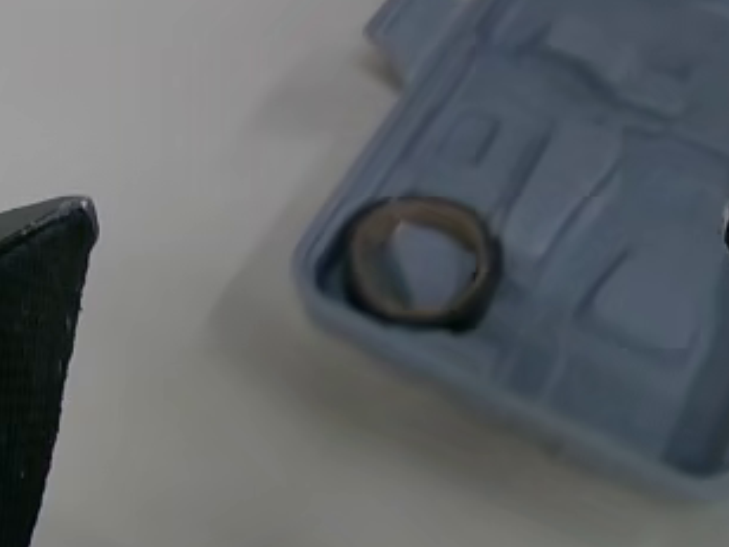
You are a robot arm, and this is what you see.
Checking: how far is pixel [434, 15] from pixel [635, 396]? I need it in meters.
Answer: about 0.129 meters
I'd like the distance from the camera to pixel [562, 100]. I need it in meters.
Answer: about 0.291 meters
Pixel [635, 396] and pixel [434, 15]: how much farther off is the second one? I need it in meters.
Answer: about 0.046 meters
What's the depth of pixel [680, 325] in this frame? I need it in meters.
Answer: about 0.252 meters
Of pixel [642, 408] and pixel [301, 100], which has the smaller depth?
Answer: pixel [642, 408]
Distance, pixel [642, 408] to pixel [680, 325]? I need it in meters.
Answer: about 0.028 meters
